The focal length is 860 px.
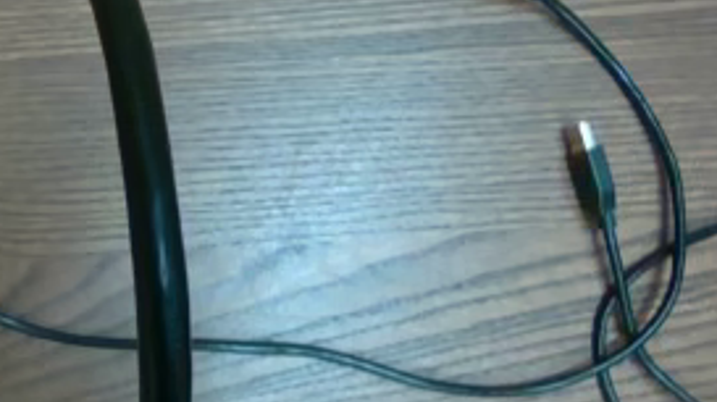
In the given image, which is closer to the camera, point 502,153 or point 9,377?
point 9,377

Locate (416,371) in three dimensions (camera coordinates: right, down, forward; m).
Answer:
(0.024, 0.077, 0.391)

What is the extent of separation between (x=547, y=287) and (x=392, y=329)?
7.3 cm

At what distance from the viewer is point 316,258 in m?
0.39

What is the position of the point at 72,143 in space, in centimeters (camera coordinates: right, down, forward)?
(-12.6, -2.6, 36.6)

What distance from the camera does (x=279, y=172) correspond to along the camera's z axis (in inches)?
15.18

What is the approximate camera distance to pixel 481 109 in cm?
41.0

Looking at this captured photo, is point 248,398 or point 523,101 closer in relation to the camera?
point 248,398

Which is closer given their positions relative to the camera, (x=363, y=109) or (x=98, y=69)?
(x=98, y=69)

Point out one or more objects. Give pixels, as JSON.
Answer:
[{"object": "cables", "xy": [158, 258]}]

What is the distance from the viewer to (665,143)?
425 mm

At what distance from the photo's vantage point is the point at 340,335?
15.14 inches

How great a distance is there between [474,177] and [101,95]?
17.1cm

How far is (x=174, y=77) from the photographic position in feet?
1.24

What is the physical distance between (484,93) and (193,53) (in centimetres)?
13.2

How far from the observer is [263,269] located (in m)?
0.38

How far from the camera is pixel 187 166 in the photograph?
37.7cm

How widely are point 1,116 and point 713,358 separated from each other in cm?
33.9
